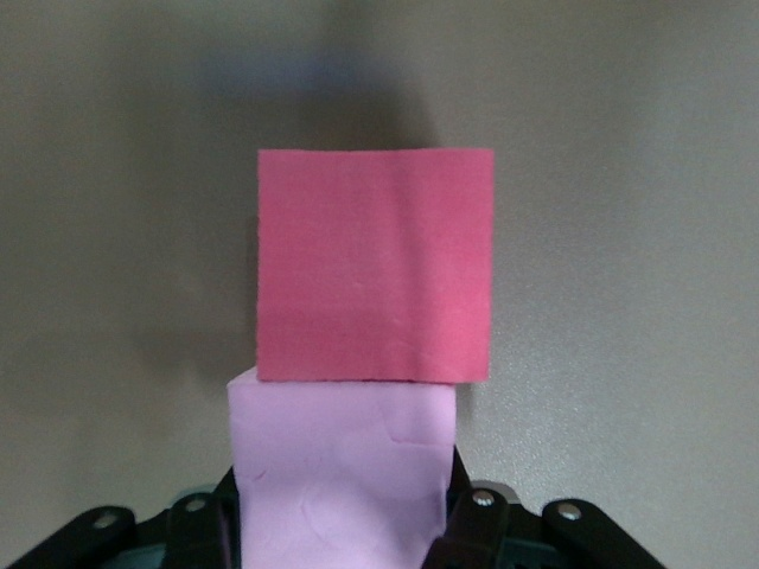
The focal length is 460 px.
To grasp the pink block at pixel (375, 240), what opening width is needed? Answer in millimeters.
58 millimeters
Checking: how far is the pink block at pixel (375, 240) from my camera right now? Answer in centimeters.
12 centimeters
